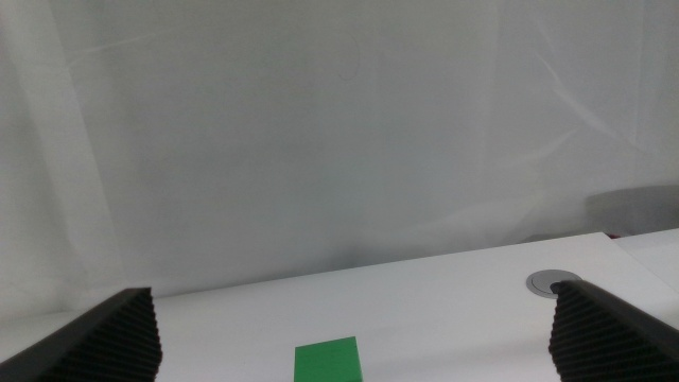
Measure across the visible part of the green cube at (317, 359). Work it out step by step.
Actual size ≈ 5.2 cm
Opposite edges: (294, 359), (359, 359)
Size in the image = 359 - 294 = 65 px
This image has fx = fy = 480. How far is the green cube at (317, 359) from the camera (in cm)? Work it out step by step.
Distance = focal length × actual size / size in the image = 480 × 5.2 / 65 = 38.4 cm
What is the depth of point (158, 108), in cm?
54.2
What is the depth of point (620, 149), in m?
0.627
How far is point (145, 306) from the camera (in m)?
0.114
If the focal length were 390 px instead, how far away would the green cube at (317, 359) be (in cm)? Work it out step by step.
Distance = focal length × actual size / size in the image = 390 × 5.2 / 65 = 31.2 cm
